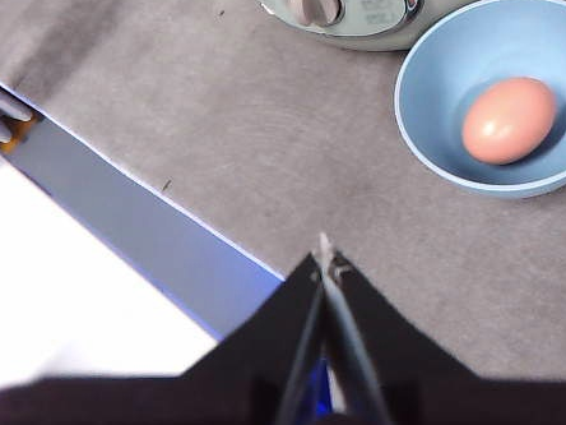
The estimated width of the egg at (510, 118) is 5.7 centimeters.
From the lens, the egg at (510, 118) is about 32.1 centimeters away.
